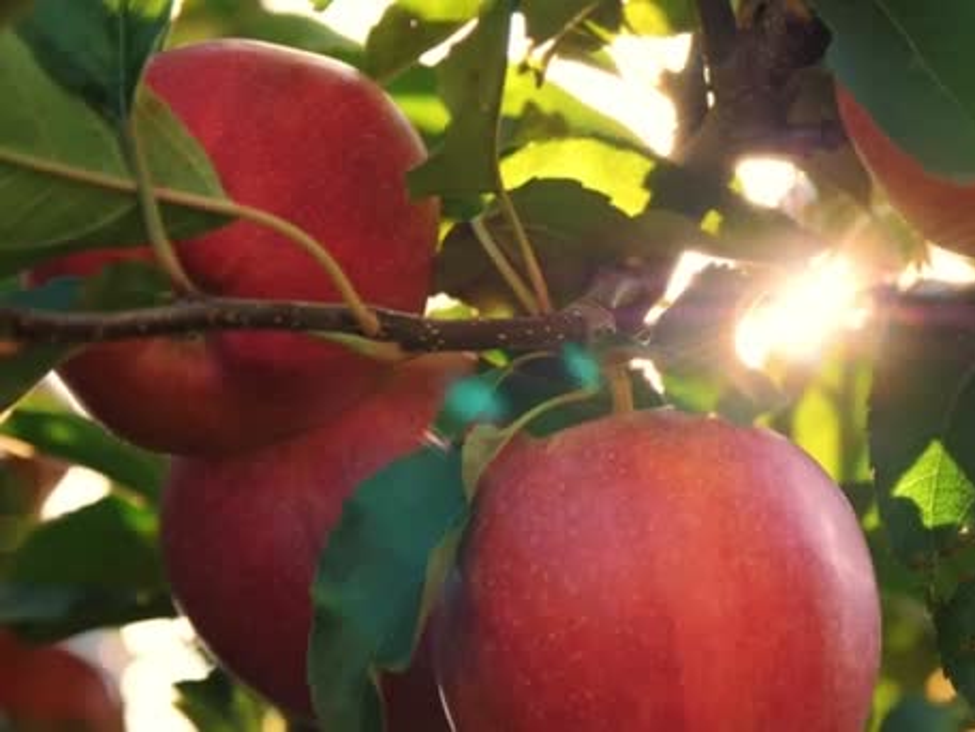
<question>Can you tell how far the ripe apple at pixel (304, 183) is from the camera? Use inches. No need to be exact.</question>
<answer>The ripe apple at pixel (304, 183) sits about 22 inches away.</answer>
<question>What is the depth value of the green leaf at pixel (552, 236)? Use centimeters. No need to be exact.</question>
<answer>60 centimeters from the camera.</answer>
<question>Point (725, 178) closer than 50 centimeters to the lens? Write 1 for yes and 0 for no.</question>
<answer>0</answer>
